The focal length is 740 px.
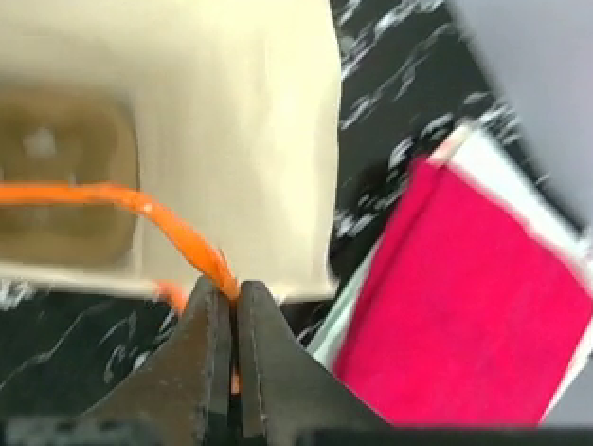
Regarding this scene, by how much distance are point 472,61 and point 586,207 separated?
0.601 ft

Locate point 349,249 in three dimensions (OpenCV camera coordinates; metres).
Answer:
(0.044, 0.022, 0.636)

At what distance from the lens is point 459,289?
2.049ft

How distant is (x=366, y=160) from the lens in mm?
648

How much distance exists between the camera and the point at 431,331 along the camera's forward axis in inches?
23.91

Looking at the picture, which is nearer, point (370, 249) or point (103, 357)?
point (103, 357)

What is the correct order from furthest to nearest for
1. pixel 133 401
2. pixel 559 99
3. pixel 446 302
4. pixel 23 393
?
pixel 559 99, pixel 446 302, pixel 23 393, pixel 133 401

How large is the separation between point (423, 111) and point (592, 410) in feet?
1.17

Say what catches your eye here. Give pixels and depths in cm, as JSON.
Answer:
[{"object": "red napkins", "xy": [472, 302], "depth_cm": 63.1}]

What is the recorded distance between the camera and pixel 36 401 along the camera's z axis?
84 mm

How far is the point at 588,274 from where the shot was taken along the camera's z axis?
2.361 ft

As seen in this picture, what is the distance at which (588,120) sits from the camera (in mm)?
677

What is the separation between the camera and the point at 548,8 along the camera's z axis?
632 mm

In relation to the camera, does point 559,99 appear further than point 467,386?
Yes

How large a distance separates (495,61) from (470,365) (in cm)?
28.5

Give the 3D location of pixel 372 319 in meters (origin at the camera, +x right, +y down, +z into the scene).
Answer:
(0.057, 0.074, 0.581)

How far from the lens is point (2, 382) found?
0.49 metres

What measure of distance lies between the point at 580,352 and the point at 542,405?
0.226 ft
